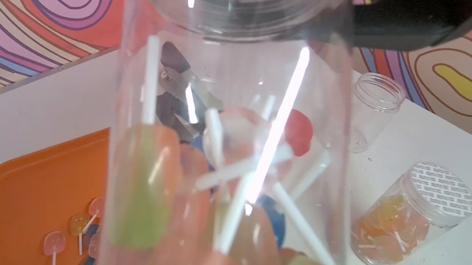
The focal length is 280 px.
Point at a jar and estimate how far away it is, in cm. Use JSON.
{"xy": [427, 202], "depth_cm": 24.6}
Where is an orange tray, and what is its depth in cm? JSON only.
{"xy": [39, 188], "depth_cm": 33.9}
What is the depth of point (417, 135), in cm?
48.6
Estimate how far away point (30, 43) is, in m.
0.48
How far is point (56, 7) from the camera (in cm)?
47.9
